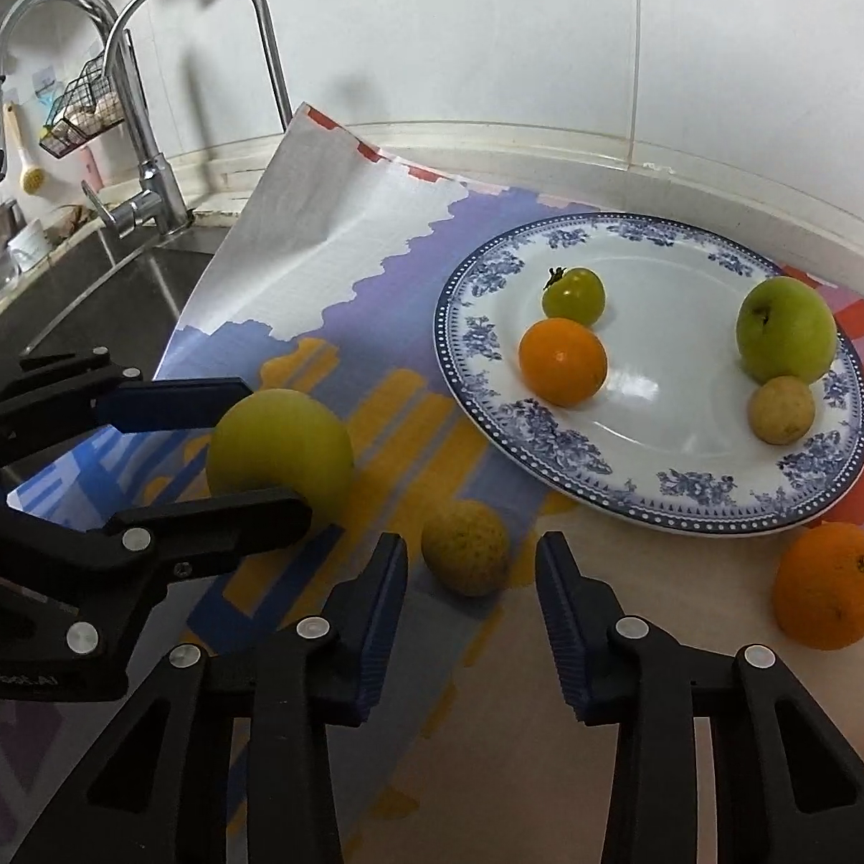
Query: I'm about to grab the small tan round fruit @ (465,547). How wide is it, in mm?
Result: 24
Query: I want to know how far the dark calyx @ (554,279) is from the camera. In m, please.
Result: 0.186
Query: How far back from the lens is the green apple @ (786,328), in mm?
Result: 139
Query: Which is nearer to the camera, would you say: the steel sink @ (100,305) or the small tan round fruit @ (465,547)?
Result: small tan round fruit
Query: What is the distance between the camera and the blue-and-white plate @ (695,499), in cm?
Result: 12.7
